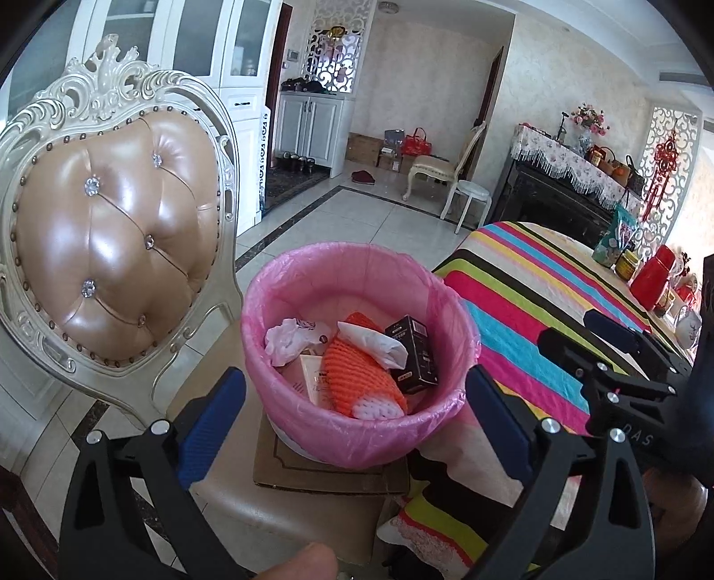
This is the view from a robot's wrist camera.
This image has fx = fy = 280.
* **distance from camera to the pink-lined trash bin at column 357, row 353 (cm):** 30
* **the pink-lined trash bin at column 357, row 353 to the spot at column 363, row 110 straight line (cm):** 427
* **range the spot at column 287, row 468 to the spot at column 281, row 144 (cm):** 335
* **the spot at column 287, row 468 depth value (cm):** 32
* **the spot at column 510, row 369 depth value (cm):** 29
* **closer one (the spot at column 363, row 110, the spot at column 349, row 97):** spot at column 349, row 97
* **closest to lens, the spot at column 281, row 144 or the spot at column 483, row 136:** spot at column 483, row 136
